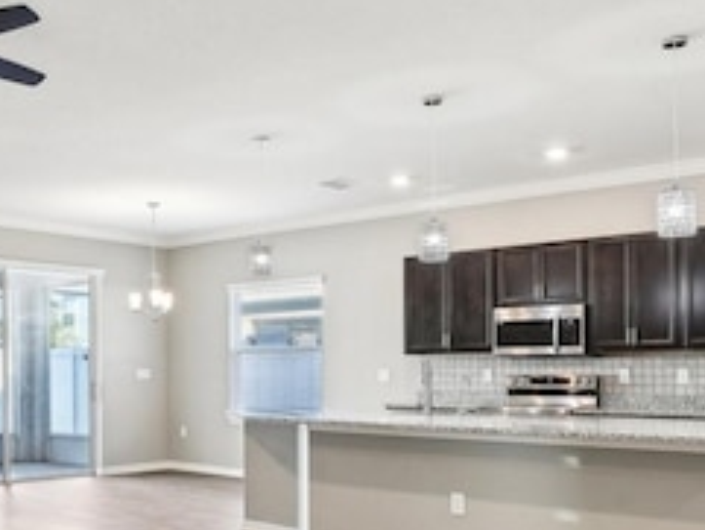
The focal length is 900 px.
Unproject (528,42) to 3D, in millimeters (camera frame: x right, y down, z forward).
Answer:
(783, -1027, 4698)

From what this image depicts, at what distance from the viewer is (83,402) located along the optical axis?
9707mm

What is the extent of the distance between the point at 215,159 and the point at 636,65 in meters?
2.93

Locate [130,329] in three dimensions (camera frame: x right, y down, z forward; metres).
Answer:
(-2.56, 0.73, 10.12)

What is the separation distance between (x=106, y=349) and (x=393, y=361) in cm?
327

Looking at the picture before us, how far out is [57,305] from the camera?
971cm

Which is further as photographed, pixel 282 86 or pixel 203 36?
pixel 282 86

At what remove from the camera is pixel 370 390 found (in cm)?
888

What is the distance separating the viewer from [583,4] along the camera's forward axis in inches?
168

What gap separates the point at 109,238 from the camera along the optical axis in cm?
995

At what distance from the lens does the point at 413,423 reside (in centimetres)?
519

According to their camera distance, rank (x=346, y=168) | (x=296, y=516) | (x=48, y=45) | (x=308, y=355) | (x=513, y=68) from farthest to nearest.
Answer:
1. (x=308, y=355)
2. (x=346, y=168)
3. (x=296, y=516)
4. (x=513, y=68)
5. (x=48, y=45)

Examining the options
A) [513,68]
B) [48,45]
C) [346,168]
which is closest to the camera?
[48,45]

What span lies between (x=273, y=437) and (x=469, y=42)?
9.85ft

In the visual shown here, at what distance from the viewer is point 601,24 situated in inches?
179

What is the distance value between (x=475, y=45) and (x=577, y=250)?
3.18 meters

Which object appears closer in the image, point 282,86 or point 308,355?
point 282,86

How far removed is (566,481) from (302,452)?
1691mm

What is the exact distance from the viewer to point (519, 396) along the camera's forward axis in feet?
25.3

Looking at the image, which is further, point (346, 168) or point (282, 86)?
point (346, 168)

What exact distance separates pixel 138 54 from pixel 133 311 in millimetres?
6078

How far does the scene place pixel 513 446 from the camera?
5040mm

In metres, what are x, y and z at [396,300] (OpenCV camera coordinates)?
(0.37, 0.36, 8.81)
